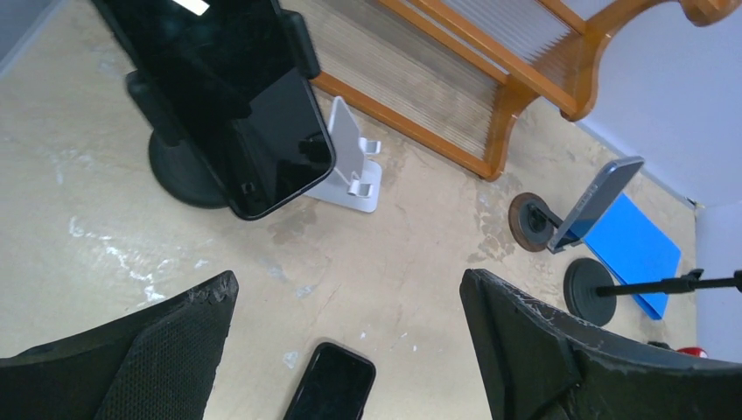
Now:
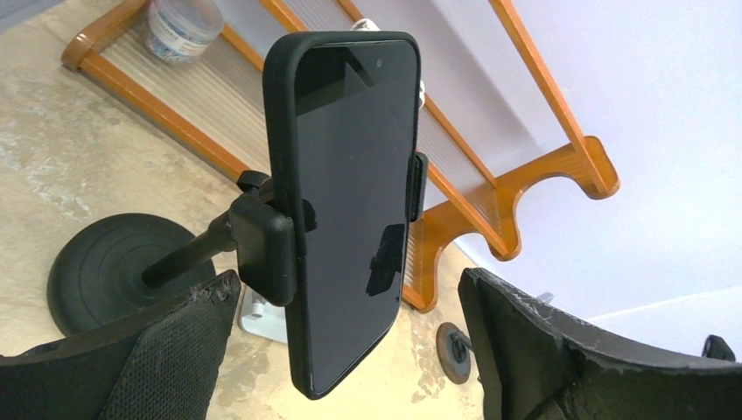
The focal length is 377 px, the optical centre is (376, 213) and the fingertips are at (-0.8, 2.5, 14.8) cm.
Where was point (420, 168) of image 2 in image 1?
[295, 32]
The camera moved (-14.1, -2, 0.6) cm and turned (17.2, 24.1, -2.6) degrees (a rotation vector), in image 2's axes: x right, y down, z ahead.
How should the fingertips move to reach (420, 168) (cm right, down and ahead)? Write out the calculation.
In image 1: (295, 32)
Lens distortion: small
With the camera's turn undone = (295, 32) rotated by (-17.2, -24.1, 2.6) degrees = (126, 130)
Parallax in x = 126 - 420 = -294 px
Pixels from centre = 126 - 376 = -250 px
Depth = (focal length * move right - pixels from centre * move ahead) / parallax = (377 * (-14.1) - (-250) * 0.6) / (-294) = (-5315.7 - (-150)) / (-294) = -5165.7 / (-294) = 17.6 cm
Right of the camera = (x - centre x) * depth / focal length = (420 - 376) * 17.6 / 377 = 2.1 cm
Down from the camera = (y - centre y) * depth / focal length = (168 - 213) * 17.6 / 377 = -2.1 cm
From the fingertips = (right, down, depth) - fingertips = (2.1, -2.1, 17.6) - (-0.8, 2.5, 14.8) = (2.9, -4.6, 2.8) cm
Would closing now pinch that exact spot? no
